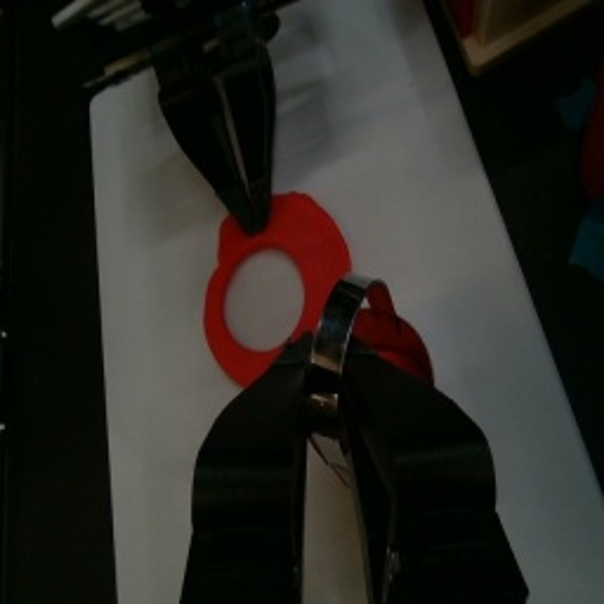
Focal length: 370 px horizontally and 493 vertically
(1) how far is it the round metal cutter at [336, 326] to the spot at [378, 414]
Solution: around 0.025 m
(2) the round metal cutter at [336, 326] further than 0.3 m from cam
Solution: no
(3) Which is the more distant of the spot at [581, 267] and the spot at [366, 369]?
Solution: the spot at [581, 267]
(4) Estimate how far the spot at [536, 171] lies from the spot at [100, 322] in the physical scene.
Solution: around 0.263 m
